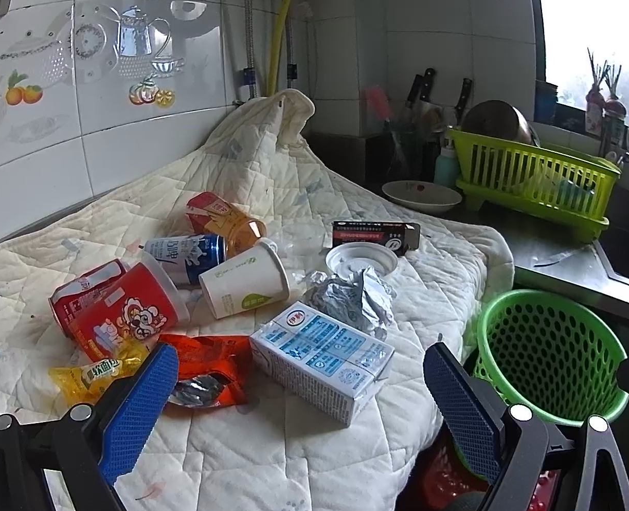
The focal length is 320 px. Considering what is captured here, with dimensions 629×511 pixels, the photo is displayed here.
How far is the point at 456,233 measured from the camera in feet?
1.738

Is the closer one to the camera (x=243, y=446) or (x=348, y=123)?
(x=243, y=446)

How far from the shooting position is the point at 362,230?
45.3 cm

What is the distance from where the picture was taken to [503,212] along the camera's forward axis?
66.5cm

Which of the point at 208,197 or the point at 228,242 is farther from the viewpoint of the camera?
the point at 208,197

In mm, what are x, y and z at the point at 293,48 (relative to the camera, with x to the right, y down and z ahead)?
(-47, -535, 691)

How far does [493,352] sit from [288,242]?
0.396m

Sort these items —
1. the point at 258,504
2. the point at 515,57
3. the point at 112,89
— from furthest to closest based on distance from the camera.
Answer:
the point at 515,57 > the point at 112,89 > the point at 258,504

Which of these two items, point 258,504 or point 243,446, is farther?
point 243,446

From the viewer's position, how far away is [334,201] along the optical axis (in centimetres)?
62.7

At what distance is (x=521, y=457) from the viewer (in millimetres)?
51

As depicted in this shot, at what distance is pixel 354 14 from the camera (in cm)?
66.0

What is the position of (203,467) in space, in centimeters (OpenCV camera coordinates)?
(-8.0, 15.7, 18.6)

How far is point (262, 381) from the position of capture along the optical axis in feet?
0.873

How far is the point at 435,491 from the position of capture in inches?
14.71

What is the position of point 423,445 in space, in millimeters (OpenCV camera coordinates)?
(98, 168, 233)

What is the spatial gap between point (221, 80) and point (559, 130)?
0.929 meters

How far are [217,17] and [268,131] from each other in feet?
0.993

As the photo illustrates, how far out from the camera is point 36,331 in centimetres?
29.2

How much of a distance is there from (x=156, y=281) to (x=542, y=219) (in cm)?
80.6

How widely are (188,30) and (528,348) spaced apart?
87.5cm

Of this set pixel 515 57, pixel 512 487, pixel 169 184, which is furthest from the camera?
pixel 515 57

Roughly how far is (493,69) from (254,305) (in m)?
0.935
